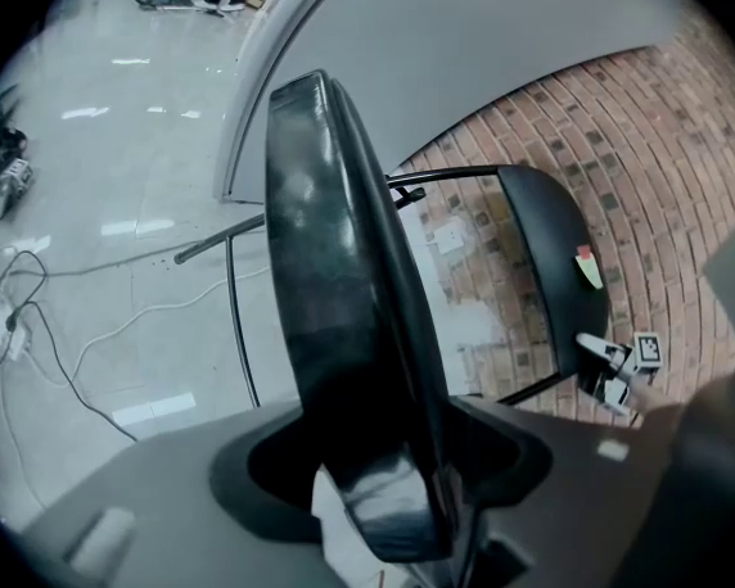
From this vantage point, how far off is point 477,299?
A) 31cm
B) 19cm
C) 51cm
C
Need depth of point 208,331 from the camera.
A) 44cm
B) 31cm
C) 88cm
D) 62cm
A
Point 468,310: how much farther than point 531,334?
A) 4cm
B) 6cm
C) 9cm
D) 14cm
D
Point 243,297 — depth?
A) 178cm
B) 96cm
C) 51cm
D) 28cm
C
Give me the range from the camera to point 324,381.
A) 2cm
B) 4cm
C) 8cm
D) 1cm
C
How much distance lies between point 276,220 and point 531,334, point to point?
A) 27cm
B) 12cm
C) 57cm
C
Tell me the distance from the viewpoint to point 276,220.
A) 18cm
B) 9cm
B
